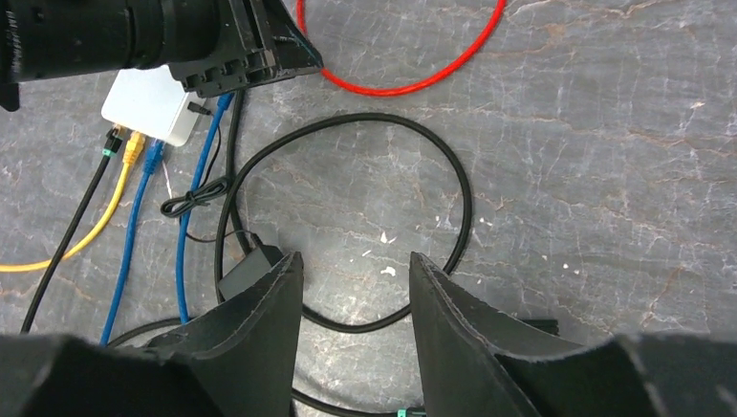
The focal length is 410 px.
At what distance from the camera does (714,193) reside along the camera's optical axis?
25.4 centimetres

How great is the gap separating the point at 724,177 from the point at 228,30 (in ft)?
1.019

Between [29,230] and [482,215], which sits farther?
[29,230]

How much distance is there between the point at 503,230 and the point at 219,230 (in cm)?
22.0

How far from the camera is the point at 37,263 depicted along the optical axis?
390mm

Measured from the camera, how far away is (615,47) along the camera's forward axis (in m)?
0.292

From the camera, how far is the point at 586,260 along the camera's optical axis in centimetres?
26.7

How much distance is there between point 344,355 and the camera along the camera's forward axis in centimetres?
30.2

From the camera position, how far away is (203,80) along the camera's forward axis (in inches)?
10.59

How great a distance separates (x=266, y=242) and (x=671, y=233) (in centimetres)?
28.6

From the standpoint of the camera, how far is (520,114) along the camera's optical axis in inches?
11.89

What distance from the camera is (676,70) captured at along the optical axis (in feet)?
0.907

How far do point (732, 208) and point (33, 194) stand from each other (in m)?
0.630

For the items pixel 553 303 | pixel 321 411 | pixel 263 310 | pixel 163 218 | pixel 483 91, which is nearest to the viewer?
pixel 263 310

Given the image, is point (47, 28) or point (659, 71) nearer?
point (47, 28)

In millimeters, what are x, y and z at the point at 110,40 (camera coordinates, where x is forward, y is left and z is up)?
(193, 123, 80)

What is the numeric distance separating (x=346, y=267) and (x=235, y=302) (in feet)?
0.729

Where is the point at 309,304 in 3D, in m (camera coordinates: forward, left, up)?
(0.320, 0.046, -0.075)

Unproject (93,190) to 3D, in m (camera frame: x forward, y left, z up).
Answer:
(0.405, 0.276, 0.018)

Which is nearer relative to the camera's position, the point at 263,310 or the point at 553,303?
the point at 263,310

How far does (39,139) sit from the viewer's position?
0.473 meters

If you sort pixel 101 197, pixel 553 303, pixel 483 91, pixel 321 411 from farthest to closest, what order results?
pixel 101 197
pixel 483 91
pixel 321 411
pixel 553 303

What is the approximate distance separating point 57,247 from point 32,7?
34.4cm
